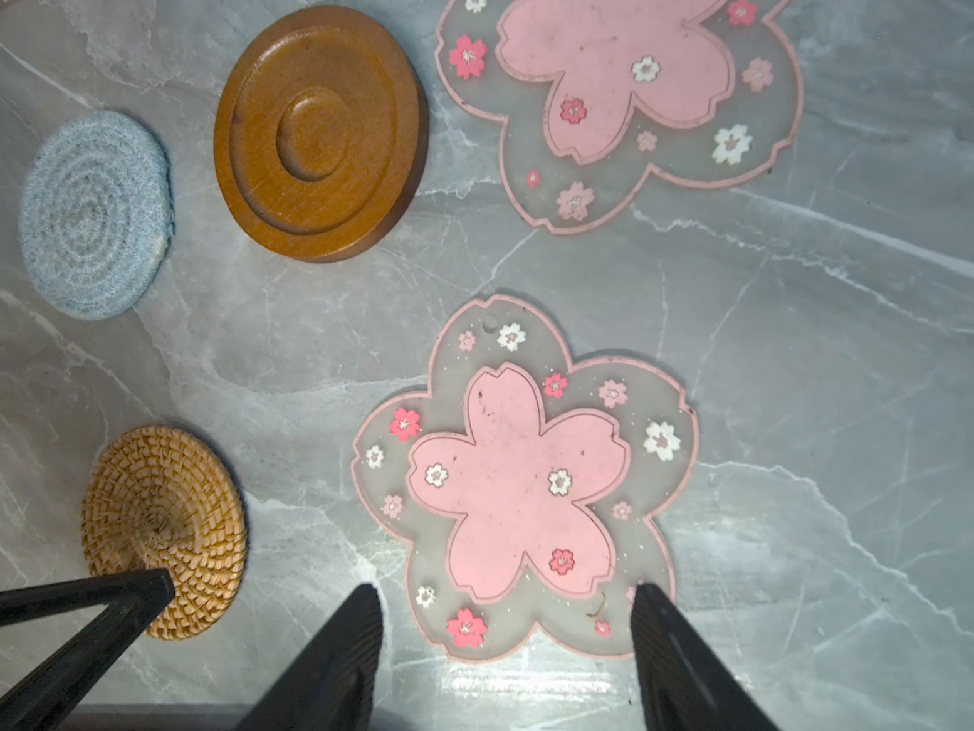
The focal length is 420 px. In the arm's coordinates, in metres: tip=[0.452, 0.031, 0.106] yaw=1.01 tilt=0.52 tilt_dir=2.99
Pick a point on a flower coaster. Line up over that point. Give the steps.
Flower coaster: at (521, 468)
Where the gripper would land: (555, 493)
Gap right in the image ≈ -0.015 m
Gap up in the image ≈ 0.009 m
Image right, in the arm's axes = (cos(yaw), sin(yaw)) = (cos(1.01), sin(1.01)) = (0.532, 0.847)
Image up, in the arm's axes = (-sin(yaw), cos(yaw)) = (-0.847, 0.532)
Move = gap right × image right + gap up × image up = -0.015 × (0.532, 0.847) + 0.009 × (-0.847, 0.532) = (-0.016, -0.008) m
New position = tip + move = (0.452, 0.031) + (-0.016, -0.008) = (0.436, 0.023) m
Distance to move = √((-0.016)² + (-0.008)²) = 0.018 m
Already lined up (within 0.02 m)? 0.018 < 0.02, so yes
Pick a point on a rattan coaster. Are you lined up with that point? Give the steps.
Rattan coaster: at (162, 513)
Where the gripper would land: (555, 493)
Gap right in the image ≈ -0.211 m
Gap up in the image ≈ -0.024 m
Image right, in the arm's axes = (cos(yaw), sin(yaw)) = (cos(1.01), sin(1.01)) = (0.532, 0.847)
Image up, in the arm's axes = (-sin(yaw), cos(yaw)) = (-0.847, 0.532)
Move = gap right × image right + gap up × image up = -0.211 × (0.532, 0.847) + (-0.024) × (-0.847, 0.532) = (-0.092, -0.191) m
New position = tip + move = (0.452, 0.031) + (-0.092, -0.191) = (0.360, -0.160) m
Distance to move = √((-0.092)² + (-0.191)²) = 0.212 m
Lined up (within 0.02 m)? 0.212 ≥ 0.02, so no
